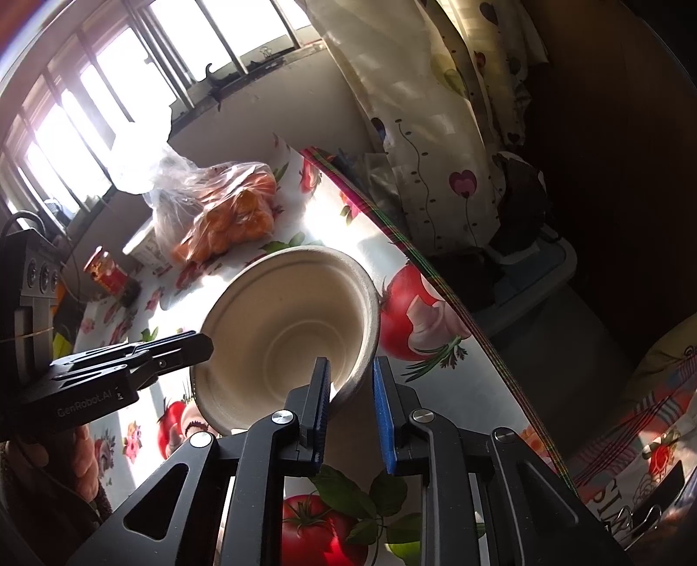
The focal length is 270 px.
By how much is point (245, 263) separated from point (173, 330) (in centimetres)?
13.4

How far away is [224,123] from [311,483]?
2.131 feet

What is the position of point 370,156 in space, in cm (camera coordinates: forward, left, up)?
(59.5, -5.5, 34.2)

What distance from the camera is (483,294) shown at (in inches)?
19.11

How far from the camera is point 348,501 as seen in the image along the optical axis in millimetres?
119

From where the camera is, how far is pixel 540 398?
1.801ft

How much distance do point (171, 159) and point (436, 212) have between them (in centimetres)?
37.8

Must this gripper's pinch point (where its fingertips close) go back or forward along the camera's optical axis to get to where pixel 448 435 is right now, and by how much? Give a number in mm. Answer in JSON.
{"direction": "back", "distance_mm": 61}

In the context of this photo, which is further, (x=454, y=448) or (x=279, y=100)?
(x=279, y=100)

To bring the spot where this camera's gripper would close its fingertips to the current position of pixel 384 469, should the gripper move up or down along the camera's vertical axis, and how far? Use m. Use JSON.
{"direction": "down", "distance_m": 0.061}

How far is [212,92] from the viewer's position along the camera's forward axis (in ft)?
1.363

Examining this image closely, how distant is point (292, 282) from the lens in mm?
191

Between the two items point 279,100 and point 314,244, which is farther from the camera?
point 279,100

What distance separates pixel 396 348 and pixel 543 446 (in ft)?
0.361

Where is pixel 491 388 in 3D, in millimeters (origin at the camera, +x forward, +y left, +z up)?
(123, -77, -50)

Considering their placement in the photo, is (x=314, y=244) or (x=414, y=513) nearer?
(x=414, y=513)

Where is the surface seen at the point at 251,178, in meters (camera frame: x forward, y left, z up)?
(0.317, 0.129, 0.156)

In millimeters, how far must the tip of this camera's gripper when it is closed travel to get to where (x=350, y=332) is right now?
45

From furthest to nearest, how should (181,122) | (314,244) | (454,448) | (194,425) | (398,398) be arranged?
1. (181,122)
2. (314,244)
3. (194,425)
4. (398,398)
5. (454,448)

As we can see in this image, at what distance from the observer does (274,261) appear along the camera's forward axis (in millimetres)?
188

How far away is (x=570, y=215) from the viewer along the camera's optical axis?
1.687ft

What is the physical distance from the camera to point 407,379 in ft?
0.502

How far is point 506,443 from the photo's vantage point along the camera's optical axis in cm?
6.0

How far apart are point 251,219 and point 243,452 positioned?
0.297 metres

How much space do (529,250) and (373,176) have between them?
39.4cm

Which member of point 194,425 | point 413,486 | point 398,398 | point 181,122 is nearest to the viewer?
point 398,398

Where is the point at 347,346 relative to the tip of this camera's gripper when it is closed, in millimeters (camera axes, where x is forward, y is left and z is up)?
(44, 1, 3)
